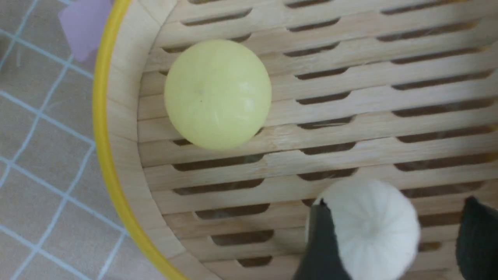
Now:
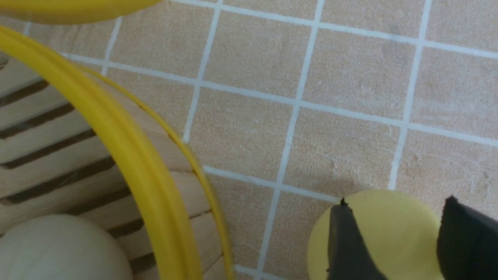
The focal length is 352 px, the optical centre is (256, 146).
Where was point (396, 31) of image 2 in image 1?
out of view
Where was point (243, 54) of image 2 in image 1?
out of view
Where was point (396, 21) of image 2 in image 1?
out of view
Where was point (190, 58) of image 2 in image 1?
out of view
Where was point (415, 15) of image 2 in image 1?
out of view
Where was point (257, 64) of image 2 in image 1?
out of view
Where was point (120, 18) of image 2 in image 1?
out of view
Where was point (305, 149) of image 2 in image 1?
out of view
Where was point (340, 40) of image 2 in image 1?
out of view
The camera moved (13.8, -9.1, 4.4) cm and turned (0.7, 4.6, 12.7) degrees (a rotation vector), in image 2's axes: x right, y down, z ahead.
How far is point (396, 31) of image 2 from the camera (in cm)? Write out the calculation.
Match in image 1: out of view, so can't triangulate
Depth ≈ 16.9 cm
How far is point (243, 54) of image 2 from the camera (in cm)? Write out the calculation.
Match in image 1: out of view, so can't triangulate
Depth ≈ 17.4 cm
